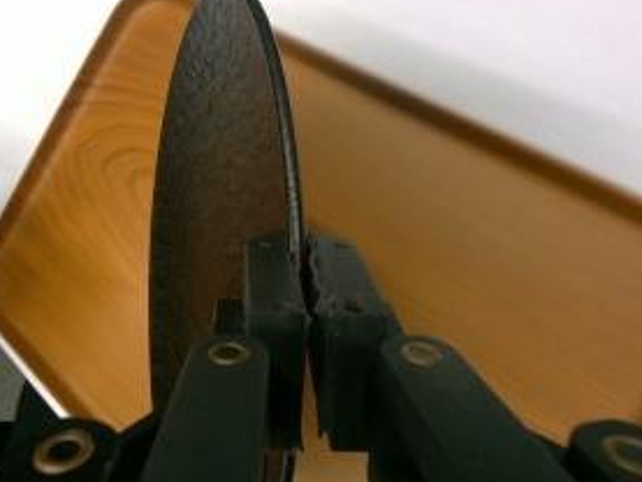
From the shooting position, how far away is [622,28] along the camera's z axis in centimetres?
24.4

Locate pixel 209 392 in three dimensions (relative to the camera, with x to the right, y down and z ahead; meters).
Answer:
(-0.014, 0.020, 0.064)

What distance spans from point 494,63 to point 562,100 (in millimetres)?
36

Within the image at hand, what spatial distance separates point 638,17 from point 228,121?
0.645 ft

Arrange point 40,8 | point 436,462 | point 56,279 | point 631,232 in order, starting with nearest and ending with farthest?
point 436,462, point 631,232, point 56,279, point 40,8

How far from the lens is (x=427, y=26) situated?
27.3 cm

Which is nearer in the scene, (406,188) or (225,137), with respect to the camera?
(225,137)

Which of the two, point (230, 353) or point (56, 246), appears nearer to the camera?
point (230, 353)

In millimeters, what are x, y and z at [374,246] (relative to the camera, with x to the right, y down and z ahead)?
(26, 3, 261)

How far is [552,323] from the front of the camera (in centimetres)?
23.2

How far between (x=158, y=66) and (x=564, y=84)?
23.6 centimetres

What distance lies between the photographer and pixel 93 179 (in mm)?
328

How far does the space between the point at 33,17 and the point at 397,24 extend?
0.961 ft

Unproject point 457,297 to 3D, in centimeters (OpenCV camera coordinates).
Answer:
(6.2, 2.6, 24.5)

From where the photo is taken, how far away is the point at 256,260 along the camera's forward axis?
9.8 centimetres

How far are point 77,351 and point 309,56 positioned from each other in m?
0.24

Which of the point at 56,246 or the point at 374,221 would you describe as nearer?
the point at 374,221

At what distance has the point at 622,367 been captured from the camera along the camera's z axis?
22.2 cm

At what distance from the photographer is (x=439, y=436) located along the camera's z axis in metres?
0.06

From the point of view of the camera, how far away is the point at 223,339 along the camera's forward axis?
0.07 m

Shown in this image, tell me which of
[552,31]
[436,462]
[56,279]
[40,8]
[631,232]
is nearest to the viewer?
[436,462]

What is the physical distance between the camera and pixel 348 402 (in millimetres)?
81

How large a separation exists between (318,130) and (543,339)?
0.15 m
